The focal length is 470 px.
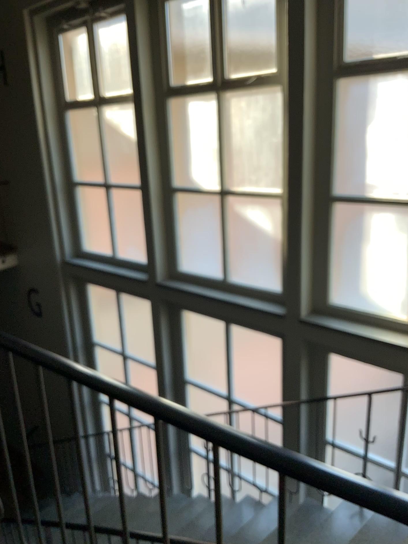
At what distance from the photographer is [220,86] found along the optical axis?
12.5 feet

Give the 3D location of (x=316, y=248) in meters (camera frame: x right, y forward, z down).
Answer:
(0.85, 3.59, -0.18)

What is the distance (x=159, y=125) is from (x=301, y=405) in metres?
2.78

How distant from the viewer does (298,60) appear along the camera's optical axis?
3214mm

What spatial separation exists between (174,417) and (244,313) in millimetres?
3202

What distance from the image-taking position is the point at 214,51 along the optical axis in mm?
3823

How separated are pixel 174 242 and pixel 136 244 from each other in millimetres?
457

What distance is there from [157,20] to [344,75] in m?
1.93

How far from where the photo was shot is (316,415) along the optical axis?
3.86 meters

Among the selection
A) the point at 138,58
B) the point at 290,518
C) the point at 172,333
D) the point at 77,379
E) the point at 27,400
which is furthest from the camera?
the point at 172,333

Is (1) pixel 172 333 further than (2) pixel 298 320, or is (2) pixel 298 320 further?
(1) pixel 172 333

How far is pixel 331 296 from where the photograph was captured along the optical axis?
3.76 m

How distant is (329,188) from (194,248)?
1.60 metres

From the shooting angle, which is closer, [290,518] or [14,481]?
[14,481]

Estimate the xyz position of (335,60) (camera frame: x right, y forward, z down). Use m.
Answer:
(0.88, 3.17, -1.42)

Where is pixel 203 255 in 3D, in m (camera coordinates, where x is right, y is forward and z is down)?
(-0.01, 4.56, -0.16)

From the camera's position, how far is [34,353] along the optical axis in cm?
125

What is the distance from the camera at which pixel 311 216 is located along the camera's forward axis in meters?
3.52

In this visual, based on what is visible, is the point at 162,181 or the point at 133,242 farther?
the point at 133,242

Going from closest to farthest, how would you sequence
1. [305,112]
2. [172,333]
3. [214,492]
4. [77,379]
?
[214,492], [77,379], [305,112], [172,333]

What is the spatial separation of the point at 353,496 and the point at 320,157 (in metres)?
3.01

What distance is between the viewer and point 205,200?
14.8 feet

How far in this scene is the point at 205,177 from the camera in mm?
4357
